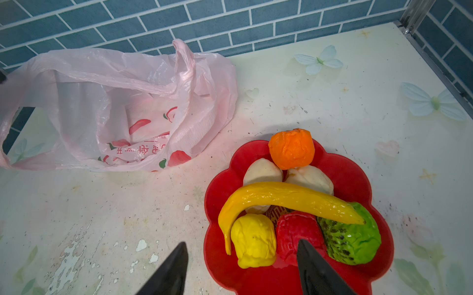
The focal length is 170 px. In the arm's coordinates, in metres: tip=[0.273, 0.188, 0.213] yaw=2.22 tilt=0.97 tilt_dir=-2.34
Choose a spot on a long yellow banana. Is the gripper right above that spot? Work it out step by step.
Long yellow banana: at (289, 196)
Going straight down, the gripper lands at: (260, 247)
Gap right in the picture ≈ 0.043 m
Gap up in the picture ≈ 0.053 m
Picture right, in the arm's axes = (cos(yaw), sin(yaw)) = (cos(2.22), sin(2.22)) = (-0.605, 0.797)
Picture up, in the arm's axes = (-sin(yaw), cos(yaw)) = (-0.797, -0.605)
Move = gap right × picture right + gap up × picture up = 0.043 × (-0.605, 0.797) + 0.053 × (-0.797, -0.605) = (-0.068, 0.002) m
Goal = tip + move = (0.273, 0.188) + (-0.068, 0.002) = (0.205, 0.190) m
Distance to move = √((-0.068)² + 0.002²) = 0.068 m
Lined up (within 0.02 m)? 0.068 ≥ 0.02, so no
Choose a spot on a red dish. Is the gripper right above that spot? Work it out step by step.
Red dish: at (268, 280)
Going straight down, the gripper lands at: (260, 247)
Gap right in the picture ≈ 0.005 m
Gap up in the picture ≈ -0.039 m
Picture right, in the arm's axes = (cos(yaw), sin(yaw)) = (cos(2.22), sin(2.22)) = (-0.605, 0.797)
Picture up, in the arm's axes = (-sin(yaw), cos(yaw)) = (-0.797, -0.605)
Move = gap right × picture right + gap up × picture up = 0.005 × (-0.605, 0.797) + (-0.039) × (-0.797, -0.605) = (0.028, 0.028) m
Goal = tip + move = (0.273, 0.188) + (0.028, 0.028) = (0.301, 0.216) m
Distance to move = √(0.028² + 0.028²) = 0.040 m
Lined up (within 0.02 m)? 0.040 ≥ 0.02, so no
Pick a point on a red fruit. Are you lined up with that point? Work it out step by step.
Red fruit: at (298, 225)
Going straight down, the gripper lands at: (260, 247)
Gap right in the picture ≈ 0.051 m
Gap up in the picture ≈ 0.024 m
Picture right, in the arm's axes = (cos(yaw), sin(yaw)) = (cos(2.22), sin(2.22)) = (-0.605, 0.797)
Picture up, in the arm's axes = (-sin(yaw), cos(yaw)) = (-0.797, -0.605)
Move = gap right × picture right + gap up × picture up = 0.051 × (-0.605, 0.797) + 0.024 × (-0.797, -0.605) = (-0.050, 0.026) m
Goal = tip + move = (0.273, 0.188) + (-0.050, 0.026) = (0.223, 0.214) m
Distance to move = √((-0.050)² + 0.026²) = 0.056 m
Lined up (within 0.02 m)? 0.056 ≥ 0.02, so no
